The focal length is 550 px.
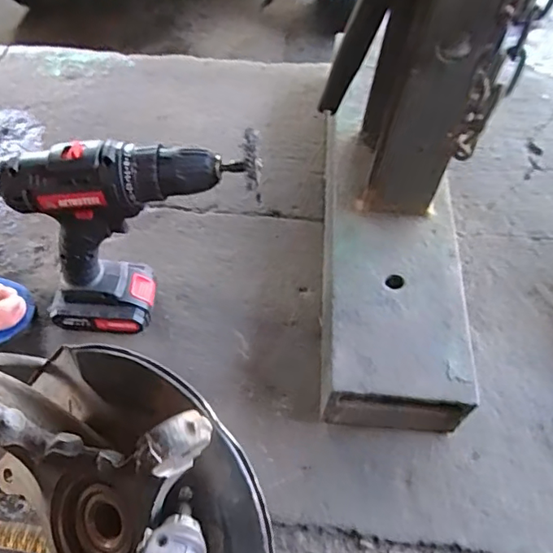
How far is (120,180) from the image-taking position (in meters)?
0.439

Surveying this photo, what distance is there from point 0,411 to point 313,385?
1.014ft

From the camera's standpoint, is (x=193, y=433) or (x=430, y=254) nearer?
(x=193, y=433)

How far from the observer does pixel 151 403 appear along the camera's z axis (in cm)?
35.8

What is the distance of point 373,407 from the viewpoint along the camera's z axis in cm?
51.0

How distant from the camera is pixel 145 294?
0.585m

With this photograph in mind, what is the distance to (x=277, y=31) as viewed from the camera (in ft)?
9.008

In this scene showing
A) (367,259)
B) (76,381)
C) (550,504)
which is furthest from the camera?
(367,259)

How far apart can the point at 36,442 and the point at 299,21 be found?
8.544ft

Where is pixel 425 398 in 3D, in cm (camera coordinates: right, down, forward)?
(12.7, 10.6, 48.5)

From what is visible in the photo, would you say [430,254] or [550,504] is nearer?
[550,504]

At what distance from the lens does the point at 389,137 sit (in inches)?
23.06

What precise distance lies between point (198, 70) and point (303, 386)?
1.853 feet

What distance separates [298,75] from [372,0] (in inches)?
11.00

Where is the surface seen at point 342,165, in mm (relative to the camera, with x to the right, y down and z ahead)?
(74, -126, 693)

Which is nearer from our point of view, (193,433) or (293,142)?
(193,433)

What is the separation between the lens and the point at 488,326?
62.8 cm

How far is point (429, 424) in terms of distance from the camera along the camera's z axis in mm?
529

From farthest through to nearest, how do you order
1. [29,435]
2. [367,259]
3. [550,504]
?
[367,259] > [550,504] > [29,435]

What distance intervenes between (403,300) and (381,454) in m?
0.150

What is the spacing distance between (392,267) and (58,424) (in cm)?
35.8

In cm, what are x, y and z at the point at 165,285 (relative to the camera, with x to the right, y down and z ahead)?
(-12.9, 1.2, 63.4)

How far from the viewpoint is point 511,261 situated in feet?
2.274
